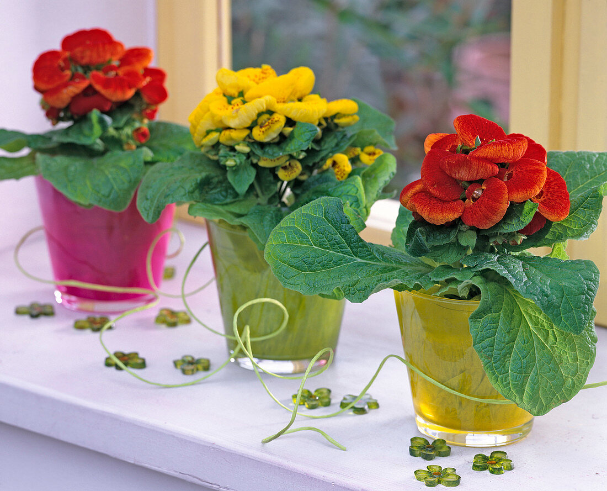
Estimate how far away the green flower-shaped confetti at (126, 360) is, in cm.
162.3
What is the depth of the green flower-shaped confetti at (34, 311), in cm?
174.7
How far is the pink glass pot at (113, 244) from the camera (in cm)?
173.7
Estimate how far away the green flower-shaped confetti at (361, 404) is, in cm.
155.0
